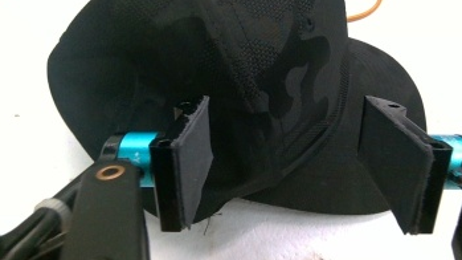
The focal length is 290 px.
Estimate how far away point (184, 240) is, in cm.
17.1
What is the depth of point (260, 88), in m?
0.141
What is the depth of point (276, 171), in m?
0.159
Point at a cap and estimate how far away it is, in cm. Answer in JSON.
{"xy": [213, 20], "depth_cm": 13.0}
